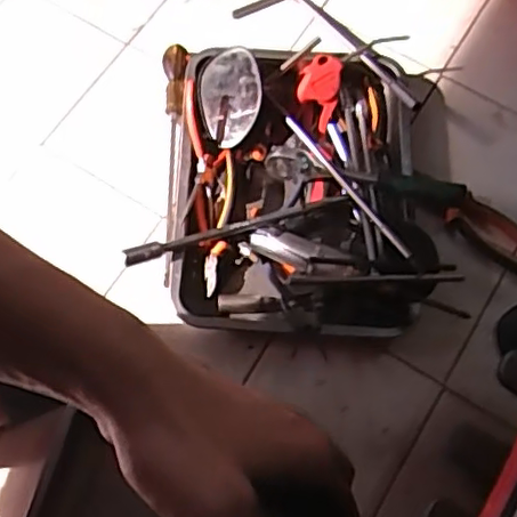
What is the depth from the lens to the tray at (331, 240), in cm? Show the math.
Edge pixels: (288, 51), (288, 331)
True span parallel to the image plane ≈ 35.6 cm
Apparent span = 331 - 51 = 280 px
Focal length ≈ 680 px
Distance = focal length * true span / apparent span = 680 * 35.6 / 280 = 86.5 cm
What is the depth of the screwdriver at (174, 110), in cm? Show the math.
Edge pixels: (183, 47), (164, 285)
True span parallel to the image plane ≈ 31.2 cm
Apparent span = sqrt((183 - 164)^2 + (285 - 47)^2) = 239 px
Distance = focal length * true span / apparent span = 680 * 31.2 / 239 = 88.8 cm
